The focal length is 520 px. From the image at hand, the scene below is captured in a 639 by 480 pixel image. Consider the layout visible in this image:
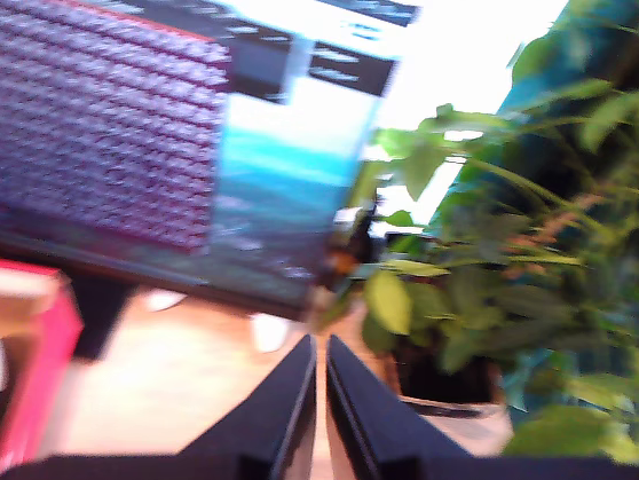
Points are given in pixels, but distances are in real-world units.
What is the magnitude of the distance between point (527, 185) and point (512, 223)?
0.068 meters

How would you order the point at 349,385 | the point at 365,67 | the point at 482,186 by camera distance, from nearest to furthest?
the point at 349,385 → the point at 365,67 → the point at 482,186

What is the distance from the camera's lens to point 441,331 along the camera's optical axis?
0.454m

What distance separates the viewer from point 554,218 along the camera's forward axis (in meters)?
0.442

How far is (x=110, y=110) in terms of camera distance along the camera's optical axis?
34.5 cm

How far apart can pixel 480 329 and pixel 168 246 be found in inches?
10.36

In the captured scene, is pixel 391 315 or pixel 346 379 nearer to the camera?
pixel 346 379

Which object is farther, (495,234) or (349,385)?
(495,234)

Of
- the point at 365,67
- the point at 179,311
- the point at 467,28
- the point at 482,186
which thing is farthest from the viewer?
the point at 179,311

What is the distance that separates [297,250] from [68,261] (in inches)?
8.07

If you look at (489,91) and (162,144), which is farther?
(489,91)

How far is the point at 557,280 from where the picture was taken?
416 mm

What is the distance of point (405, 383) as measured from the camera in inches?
21.87

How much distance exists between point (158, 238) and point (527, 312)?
29.5 centimetres

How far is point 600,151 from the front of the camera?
429 mm

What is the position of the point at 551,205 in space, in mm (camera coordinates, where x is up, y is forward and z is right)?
(29, 448, 197)

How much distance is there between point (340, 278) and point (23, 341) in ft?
1.065

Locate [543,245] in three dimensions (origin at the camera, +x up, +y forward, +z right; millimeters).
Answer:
(-5, 430, 183)

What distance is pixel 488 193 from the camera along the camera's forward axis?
48.5 centimetres

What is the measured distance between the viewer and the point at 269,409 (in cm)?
9.2

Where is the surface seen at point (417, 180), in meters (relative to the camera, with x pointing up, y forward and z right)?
(0.045, 0.396, 0.074)

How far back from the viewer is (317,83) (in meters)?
0.317

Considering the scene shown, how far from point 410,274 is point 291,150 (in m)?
0.163
